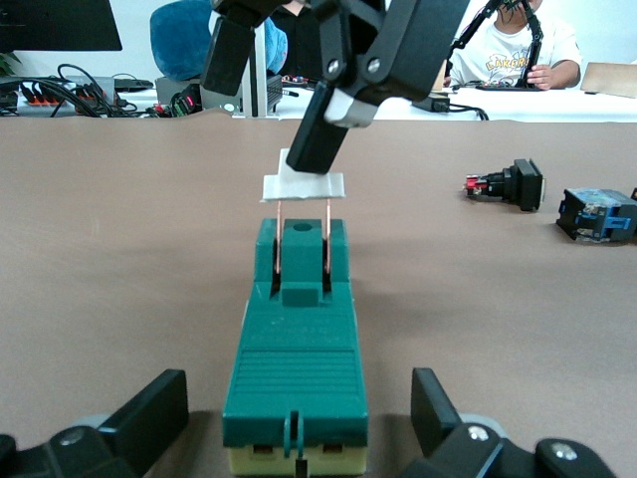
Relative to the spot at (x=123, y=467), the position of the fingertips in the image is higher.
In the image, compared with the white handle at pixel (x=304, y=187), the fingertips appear lower.
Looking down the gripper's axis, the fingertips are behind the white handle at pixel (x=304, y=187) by 0.029m.
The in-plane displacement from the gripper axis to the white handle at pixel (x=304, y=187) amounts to 0.002m right and 0.087m up.
